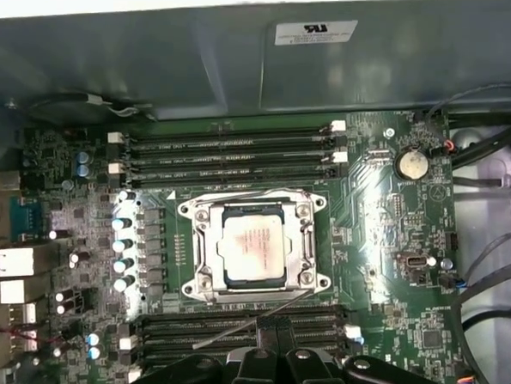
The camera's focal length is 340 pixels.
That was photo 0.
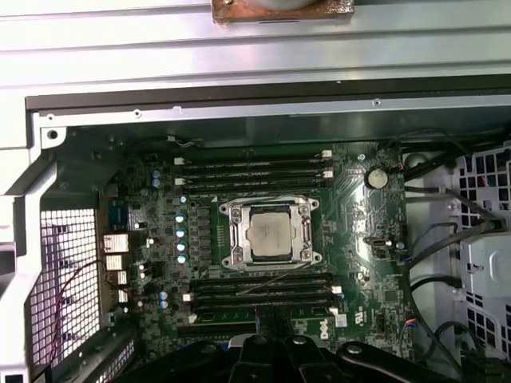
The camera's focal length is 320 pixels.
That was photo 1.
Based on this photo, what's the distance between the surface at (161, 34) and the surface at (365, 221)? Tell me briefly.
Straight line: 30.5 centimeters.

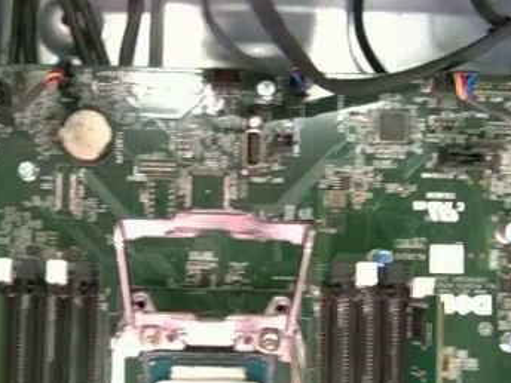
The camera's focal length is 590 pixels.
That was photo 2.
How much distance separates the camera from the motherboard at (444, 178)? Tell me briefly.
Its depth is about 24.7 centimeters.

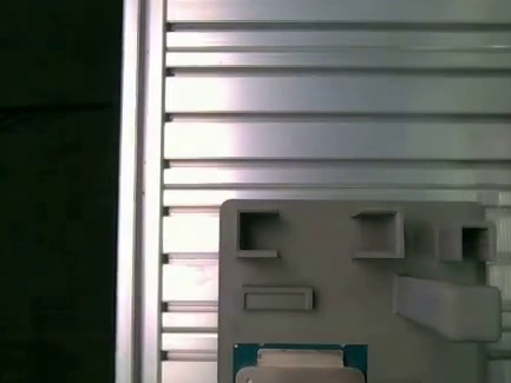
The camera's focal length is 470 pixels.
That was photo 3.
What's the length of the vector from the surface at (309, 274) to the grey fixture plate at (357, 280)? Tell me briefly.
Straight line: 3.9 centimeters.

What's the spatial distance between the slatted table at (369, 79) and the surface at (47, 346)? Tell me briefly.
The distance is about 112.3 centimeters.

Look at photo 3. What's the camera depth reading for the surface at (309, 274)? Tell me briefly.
37.6 centimeters, roughly.

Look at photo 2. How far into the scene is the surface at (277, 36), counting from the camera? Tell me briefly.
19.9 centimeters or so.

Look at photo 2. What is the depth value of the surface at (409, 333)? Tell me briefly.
Around 22.6 centimeters.

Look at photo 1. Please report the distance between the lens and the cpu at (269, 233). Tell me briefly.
Looks like 32.0 centimeters.

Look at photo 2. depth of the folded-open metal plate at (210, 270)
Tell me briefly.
23.2 centimeters, roughly.

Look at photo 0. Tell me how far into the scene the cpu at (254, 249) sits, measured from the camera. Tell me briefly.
Maybe 22.9 centimeters.

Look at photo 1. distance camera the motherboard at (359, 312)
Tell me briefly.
I'd say 32.7 centimeters.

